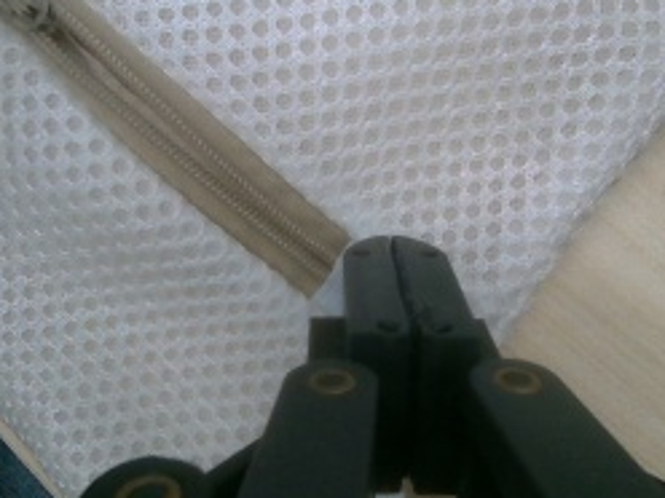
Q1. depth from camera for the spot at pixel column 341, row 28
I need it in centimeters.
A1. 11.2 cm.

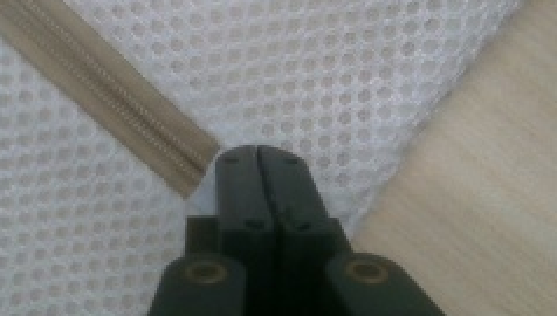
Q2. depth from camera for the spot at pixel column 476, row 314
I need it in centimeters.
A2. 11.4 cm.

